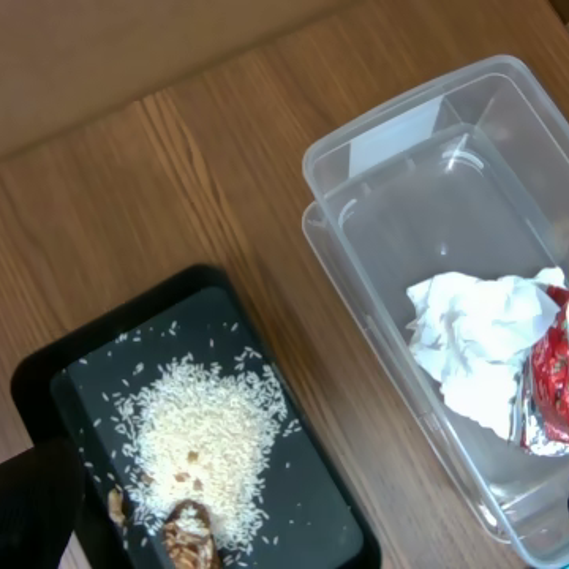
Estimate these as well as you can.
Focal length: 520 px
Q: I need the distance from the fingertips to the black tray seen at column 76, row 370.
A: 39.1 centimetres
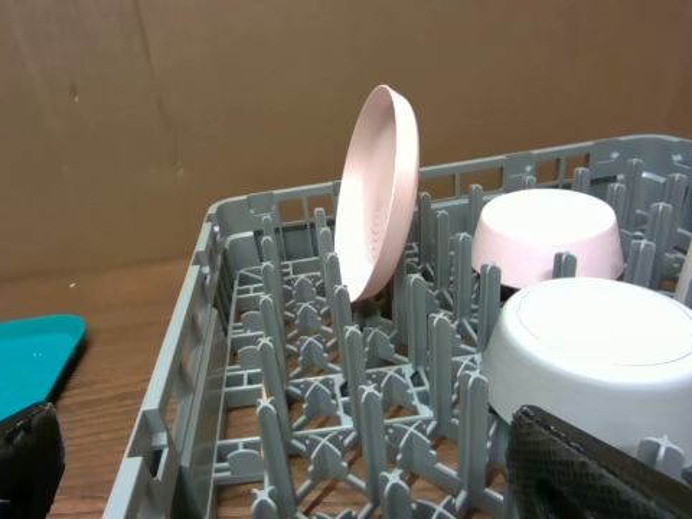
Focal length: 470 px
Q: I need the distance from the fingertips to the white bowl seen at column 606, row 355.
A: 20.4 centimetres
